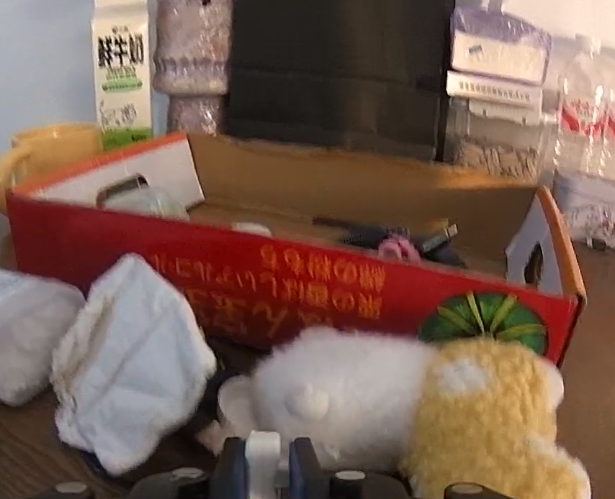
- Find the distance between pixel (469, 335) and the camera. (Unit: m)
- About 0.228m
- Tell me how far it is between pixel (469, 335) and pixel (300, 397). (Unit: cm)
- About 8.9cm
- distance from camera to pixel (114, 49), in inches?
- About 24.2in
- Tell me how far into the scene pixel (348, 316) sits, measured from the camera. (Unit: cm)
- About 24.7cm
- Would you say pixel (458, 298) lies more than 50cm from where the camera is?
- Nope
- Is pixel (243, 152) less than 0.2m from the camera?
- Nope
